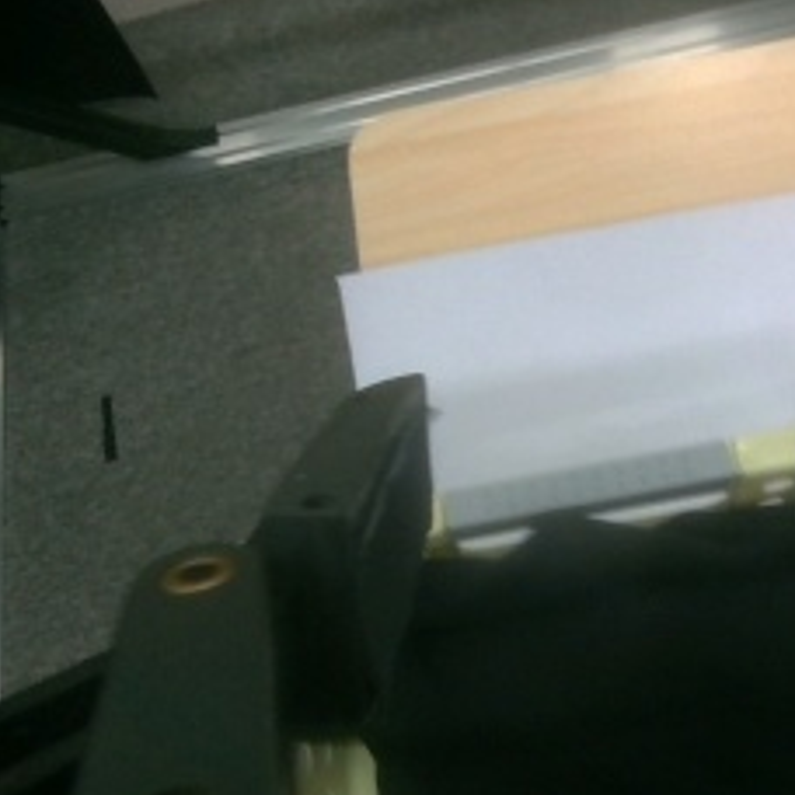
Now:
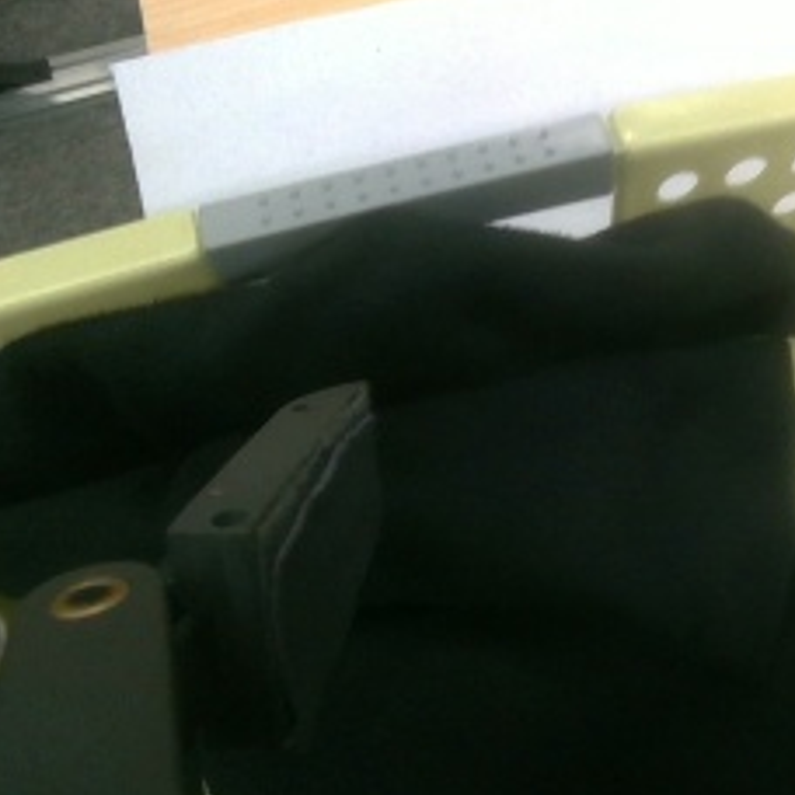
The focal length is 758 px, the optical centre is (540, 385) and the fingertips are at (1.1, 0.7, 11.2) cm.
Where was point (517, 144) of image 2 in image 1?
[665, 463]
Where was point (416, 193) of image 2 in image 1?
[593, 498]
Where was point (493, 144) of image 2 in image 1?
[647, 462]
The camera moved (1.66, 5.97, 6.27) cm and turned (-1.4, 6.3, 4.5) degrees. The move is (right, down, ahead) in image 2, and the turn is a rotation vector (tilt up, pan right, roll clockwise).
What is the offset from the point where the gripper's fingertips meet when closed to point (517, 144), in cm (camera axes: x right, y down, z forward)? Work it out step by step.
Same point in image 1: (665, 463)
Lens distortion: small
Without the rotation = (665, 463) rotated by (1.4, -6.3, -4.5) degrees = (585, 437)
Parallax in y = 437 - 144 = 293 px
Pixels from centre = 437 - 385 = 52 px
Depth = (focal length × move down - pixels from centre × move ahead) / parallax = (758 × 5.97 - 52 × 6.27) / 293 = (4525.26 - 326.04) / 293 = 4199.22 / 293 = 14.3 cm
Right of the camera = (x - centre x) × depth / focal length = (517 - 540) × 14.3 / 758 = -0.4 cm
Down from the camera = (y - centre y) × depth / focal length = (144 - 385) × 14.3 / 758 = -4.5 cm
From the fingertips = (right, down, depth) - fingertips = (-0.4, -4.5, 14.3) - (1.1, 0.7, 11.2) = (-1.5, -5.2, 3.1) cm
Between the fingers? no
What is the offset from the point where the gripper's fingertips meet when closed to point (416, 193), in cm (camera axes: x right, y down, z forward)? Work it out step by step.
Same point in image 1: (593, 498)
Lens distortion: small
Without the rotation = (593, 498) rotated by (1.4, -6.3, -4.5) degrees = (518, 478)
Parallax in y = 478 - 193 = 285 px
Pixels from centre = 478 - 385 = 93 px
Depth = (focal length × move down - pixels from centre × move ahead) / parallax = (758 × 5.97 - 93 × 6.27) / 285 = (4525.26 - 583.11) / 285 = 3942.15 / 285 = 13.8 cm
Right of the camera = (x - centre x) × depth / focal length = (416 - 540) × 13.8 / 758 = -2.3 cm
Down from the camera = (y - centre y) × depth / focal length = (193 - 385) × 13.8 / 758 = -3.5 cm
From the fingertips = (right, down, depth) - fingertips = (-2.3, -3.5, 13.8) - (1.1, 0.7, 11.2) = (-3.4, -4.2, 2.6) cm
Between the fingers? no
